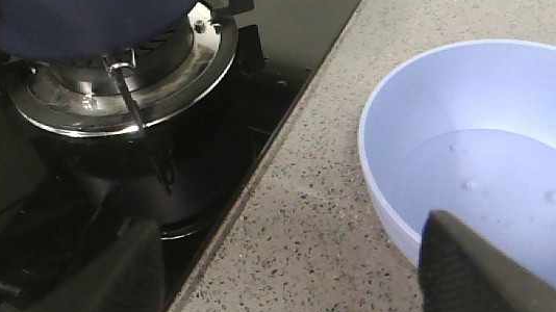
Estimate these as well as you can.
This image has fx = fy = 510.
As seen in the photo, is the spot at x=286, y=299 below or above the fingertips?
The spot at x=286, y=299 appears below the fingertips in the photo.
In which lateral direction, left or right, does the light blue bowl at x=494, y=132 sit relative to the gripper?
Right, I think.
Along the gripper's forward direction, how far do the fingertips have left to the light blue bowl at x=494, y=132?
19.0 cm along the approach axis.
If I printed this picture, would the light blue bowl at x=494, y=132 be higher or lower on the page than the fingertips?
In the picture, the light blue bowl at x=494, y=132 appears higher than the fingertips.
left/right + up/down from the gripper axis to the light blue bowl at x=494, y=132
Shift 12.5 cm right and 5.0 cm down.
